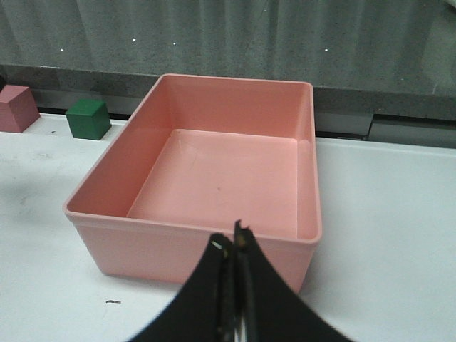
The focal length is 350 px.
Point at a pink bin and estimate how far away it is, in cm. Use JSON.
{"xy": [212, 152], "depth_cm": 56.4}
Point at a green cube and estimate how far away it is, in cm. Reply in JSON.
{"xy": [87, 117], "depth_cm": 57.2}
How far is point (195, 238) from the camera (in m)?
0.319
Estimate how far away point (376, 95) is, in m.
0.536
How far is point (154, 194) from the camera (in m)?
0.487
